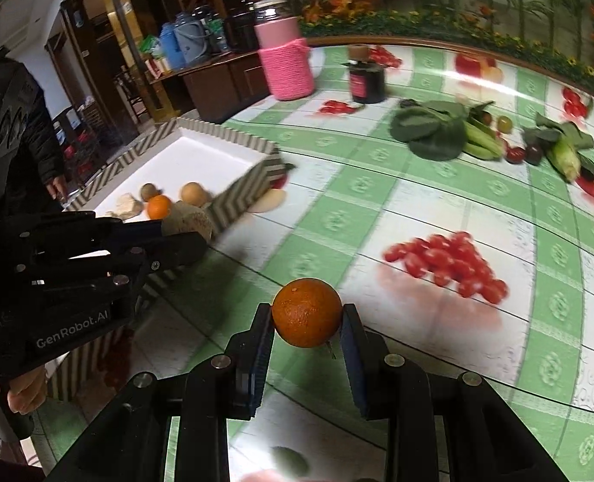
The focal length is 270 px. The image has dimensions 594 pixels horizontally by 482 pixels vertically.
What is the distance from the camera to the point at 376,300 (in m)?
0.161

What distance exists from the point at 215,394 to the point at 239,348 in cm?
2.5

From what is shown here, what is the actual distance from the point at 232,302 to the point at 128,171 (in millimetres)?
283

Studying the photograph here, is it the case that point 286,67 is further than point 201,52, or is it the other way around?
point 201,52

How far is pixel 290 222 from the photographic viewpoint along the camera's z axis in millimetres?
221

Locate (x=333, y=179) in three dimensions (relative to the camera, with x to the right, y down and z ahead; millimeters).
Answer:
(35, -58, 244)

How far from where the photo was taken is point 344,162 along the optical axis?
25.9 centimetres

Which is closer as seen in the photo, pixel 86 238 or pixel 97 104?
pixel 86 238

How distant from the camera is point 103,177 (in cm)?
29.2

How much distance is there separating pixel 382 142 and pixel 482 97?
24.9cm

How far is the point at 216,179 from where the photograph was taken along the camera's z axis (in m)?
0.277

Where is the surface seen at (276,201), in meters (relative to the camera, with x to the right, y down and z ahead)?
(-0.019, -0.036, 0.242)

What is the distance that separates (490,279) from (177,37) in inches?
68.30

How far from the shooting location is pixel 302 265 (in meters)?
0.191

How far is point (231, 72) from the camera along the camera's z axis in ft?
3.860

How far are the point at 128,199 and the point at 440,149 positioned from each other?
34.9 cm

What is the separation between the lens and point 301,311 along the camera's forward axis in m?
0.104

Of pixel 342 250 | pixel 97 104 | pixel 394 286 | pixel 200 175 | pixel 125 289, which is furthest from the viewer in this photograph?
pixel 97 104

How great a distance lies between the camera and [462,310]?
141 millimetres

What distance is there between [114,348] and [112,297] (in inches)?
5.78

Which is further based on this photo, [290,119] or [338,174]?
[290,119]

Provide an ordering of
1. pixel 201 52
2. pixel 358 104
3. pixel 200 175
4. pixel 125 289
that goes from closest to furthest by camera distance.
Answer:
pixel 125 289 → pixel 200 175 → pixel 358 104 → pixel 201 52

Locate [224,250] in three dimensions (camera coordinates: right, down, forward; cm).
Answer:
(-6.1, 0.8, 21.7)
